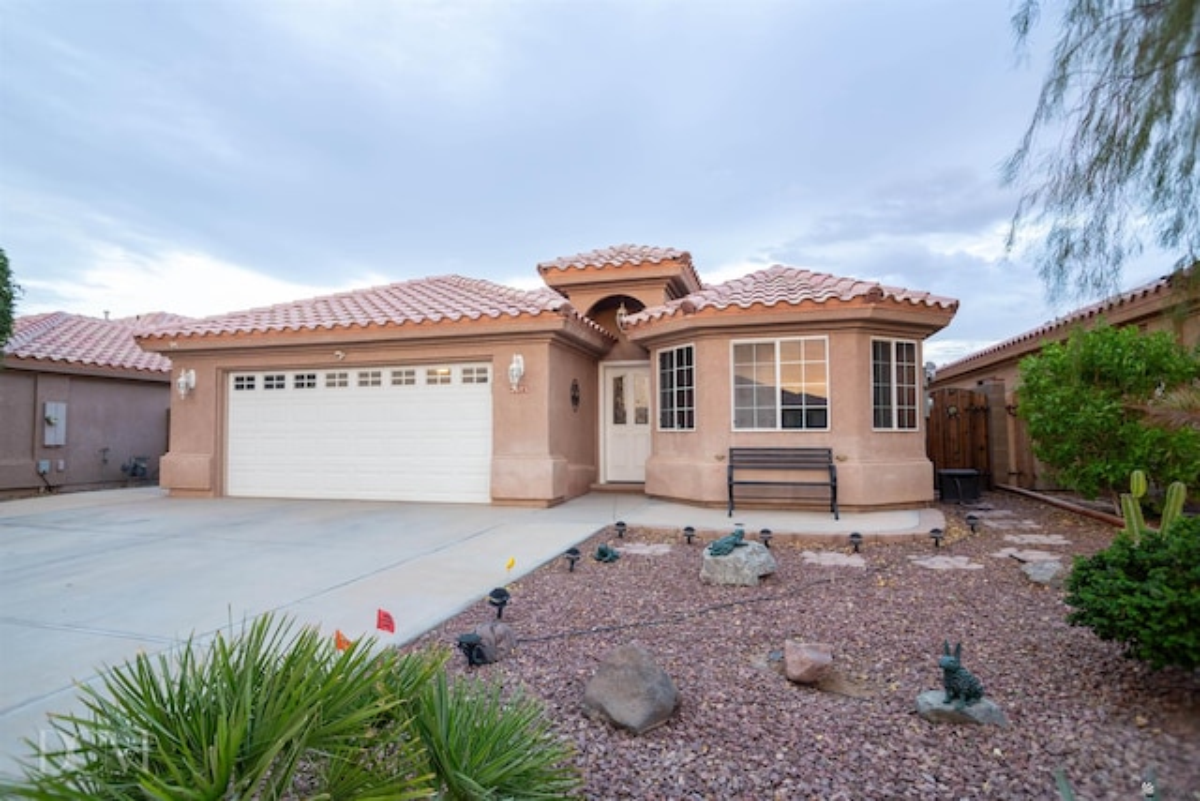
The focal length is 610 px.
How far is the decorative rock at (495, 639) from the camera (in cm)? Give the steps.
Opposite edges: (486, 622), (499, 661)
Physical span ≈ 27.3 cm
Span in the image = √((499 - 486)² + (661 - 622)²) = 41 px
Distance from the camera = focal length × physical span / span in the image = 610 × 27.3 / 41 = 406.2 cm
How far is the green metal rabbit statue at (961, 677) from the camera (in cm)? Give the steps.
Opposite edges: (957, 642), (968, 705)
Physical span ≈ 32.6 cm
Span in the image = √((968 - 957)² + (705 - 642)²) = 64 px
Distance from the camera = focal length × physical span / span in the image = 610 × 32.6 / 64 = 310.7 cm
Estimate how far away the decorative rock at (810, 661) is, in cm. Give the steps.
Opposite edges: (782, 661), (833, 661)
Physical span ≈ 29.9 cm
Span in the image = 833 - 782 = 51 px
Distance from the camera = focal length × physical span / span in the image = 610 × 29.9 / 51 = 357.6 cm
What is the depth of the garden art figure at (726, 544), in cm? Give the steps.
Opposite edges: (707, 553), (745, 533)
Physical span ≈ 41.5 cm
Span in the image = √((745 - 707)² + (553 - 533)²) = 43 px
Distance from the camera = focal length × physical span / span in the image = 610 × 41.5 / 43 = 588.7 cm
